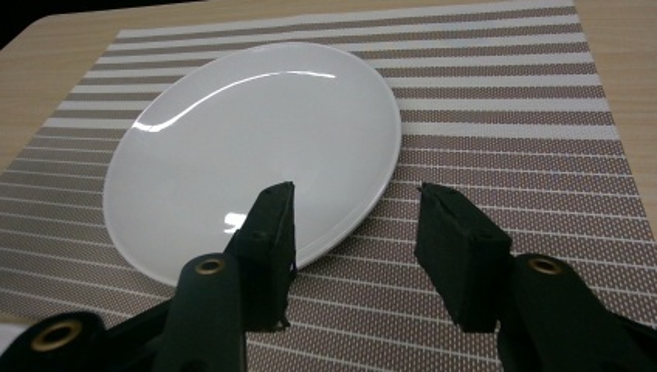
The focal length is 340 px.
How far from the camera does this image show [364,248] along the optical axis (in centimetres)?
18.6

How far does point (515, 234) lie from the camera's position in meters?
0.175

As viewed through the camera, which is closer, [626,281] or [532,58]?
[626,281]

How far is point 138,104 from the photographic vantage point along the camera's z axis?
0.986ft

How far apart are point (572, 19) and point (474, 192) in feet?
0.584

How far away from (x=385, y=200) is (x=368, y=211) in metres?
0.029

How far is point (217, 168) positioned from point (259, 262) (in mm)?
176

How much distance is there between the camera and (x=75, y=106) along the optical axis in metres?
0.318

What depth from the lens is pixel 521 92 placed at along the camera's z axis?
0.226 m

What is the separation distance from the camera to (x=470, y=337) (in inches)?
6.06

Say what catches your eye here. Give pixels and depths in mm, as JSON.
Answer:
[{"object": "plate", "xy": [256, 146], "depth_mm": 238}]

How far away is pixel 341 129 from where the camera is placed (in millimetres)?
228

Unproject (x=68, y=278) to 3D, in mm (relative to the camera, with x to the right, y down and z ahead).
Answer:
(-164, 58, 212)

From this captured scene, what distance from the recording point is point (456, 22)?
280mm

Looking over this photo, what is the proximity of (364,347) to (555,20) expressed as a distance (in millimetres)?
277

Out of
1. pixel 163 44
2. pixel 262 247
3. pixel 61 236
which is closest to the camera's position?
pixel 262 247

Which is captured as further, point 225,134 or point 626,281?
point 225,134

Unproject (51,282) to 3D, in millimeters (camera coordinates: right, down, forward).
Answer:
(-175, 61, 212)
